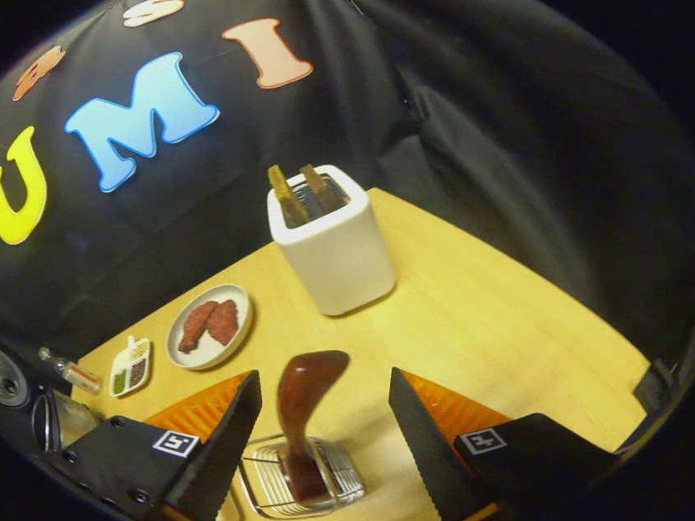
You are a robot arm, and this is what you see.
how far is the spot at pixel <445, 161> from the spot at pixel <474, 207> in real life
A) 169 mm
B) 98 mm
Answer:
A) 169 mm
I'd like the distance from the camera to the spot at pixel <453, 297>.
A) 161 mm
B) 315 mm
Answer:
B) 315 mm
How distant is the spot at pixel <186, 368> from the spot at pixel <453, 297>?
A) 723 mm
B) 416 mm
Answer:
B) 416 mm
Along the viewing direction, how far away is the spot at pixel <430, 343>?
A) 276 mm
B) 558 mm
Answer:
A) 276 mm
